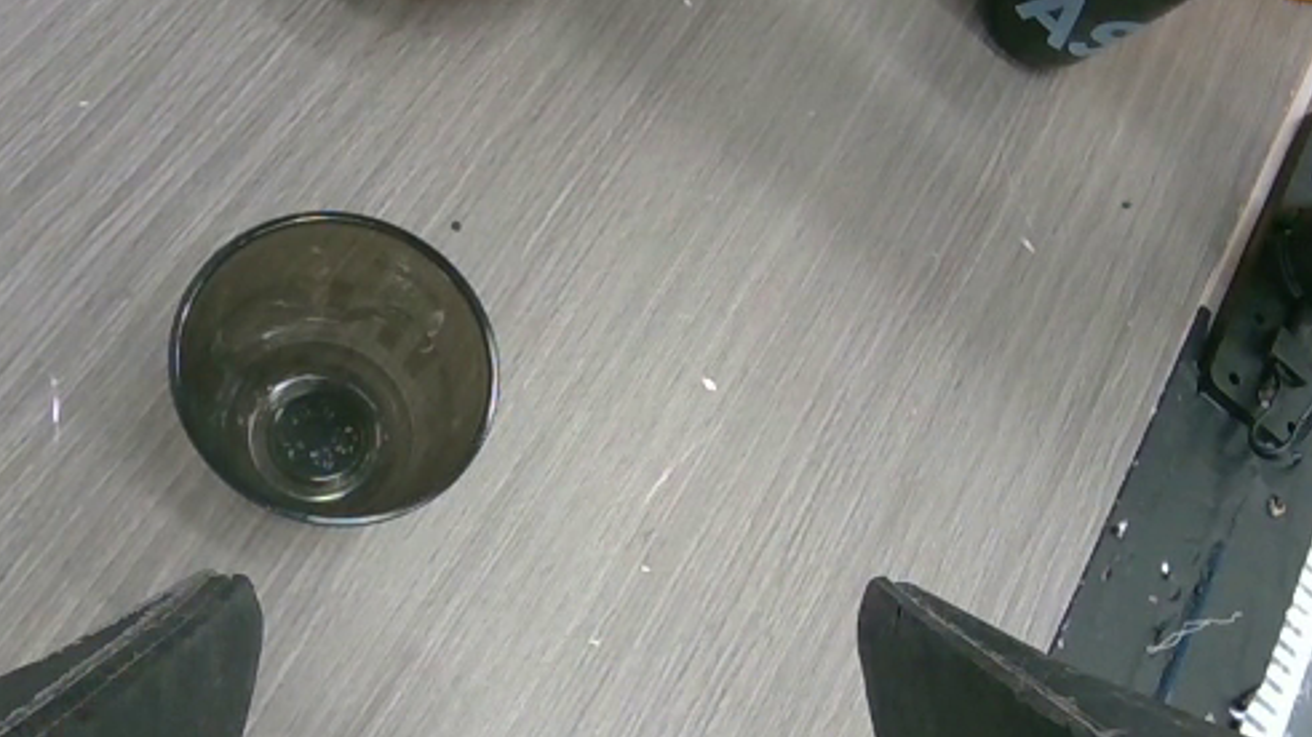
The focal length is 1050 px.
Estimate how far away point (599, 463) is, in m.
0.405
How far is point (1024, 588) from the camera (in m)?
0.455
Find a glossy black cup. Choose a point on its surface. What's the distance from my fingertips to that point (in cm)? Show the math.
Where the fingertips would meet: at (555, 599), depth ≈ 14.9 cm
Glossy black cup: at (330, 356), depth ≈ 37.1 cm
Forward = object depth − fingertip depth = 37.1 − 14.9 = 22.2 cm
Right of the fingertips ≈ -8.5 cm
Down from the fingertips ≈ -5.9 cm
Straight-line distance = √(forward² + right² + down²) = √(22.2² + (-8.5)² + (-5.9)²) = 24.5 cm
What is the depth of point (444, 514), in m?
0.382
